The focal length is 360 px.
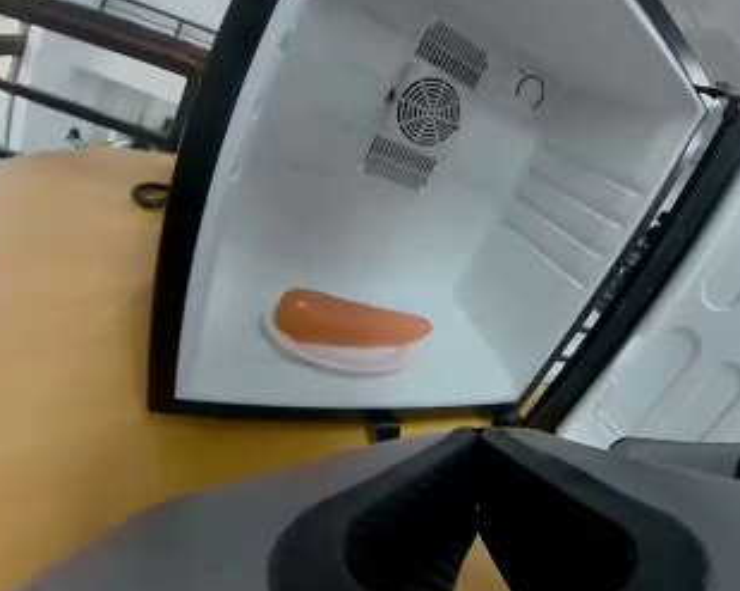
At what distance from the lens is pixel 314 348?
355mm

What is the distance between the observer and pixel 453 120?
0.403m

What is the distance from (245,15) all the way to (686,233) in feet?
1.255

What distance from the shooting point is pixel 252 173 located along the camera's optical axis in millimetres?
390

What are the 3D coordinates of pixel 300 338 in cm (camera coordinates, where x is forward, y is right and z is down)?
(35.1, -6.5, 4.0)

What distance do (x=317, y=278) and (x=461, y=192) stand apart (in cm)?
22.2

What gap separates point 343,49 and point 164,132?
2.248 ft

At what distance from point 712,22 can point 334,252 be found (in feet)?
6.598

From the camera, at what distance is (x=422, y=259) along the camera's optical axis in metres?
0.518

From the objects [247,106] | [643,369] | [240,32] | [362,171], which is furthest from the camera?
[362,171]

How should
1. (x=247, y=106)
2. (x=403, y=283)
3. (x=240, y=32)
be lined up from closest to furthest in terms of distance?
(x=240, y=32)
(x=247, y=106)
(x=403, y=283)

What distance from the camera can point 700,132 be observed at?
23.7cm

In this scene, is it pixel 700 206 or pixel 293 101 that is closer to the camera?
pixel 700 206

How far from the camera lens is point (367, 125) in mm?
388

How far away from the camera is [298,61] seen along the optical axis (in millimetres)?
331

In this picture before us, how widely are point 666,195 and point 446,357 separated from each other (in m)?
0.314

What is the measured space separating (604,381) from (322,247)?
0.365 m

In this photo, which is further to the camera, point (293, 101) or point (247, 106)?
point (293, 101)

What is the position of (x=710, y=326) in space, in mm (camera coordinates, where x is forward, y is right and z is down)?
(246, 314, 40)

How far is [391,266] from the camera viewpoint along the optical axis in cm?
51.0

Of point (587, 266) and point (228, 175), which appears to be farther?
point (587, 266)

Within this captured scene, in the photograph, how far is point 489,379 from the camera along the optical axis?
42.5 centimetres

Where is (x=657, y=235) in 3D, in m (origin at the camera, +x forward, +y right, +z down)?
(0.278, 0.279, -0.055)
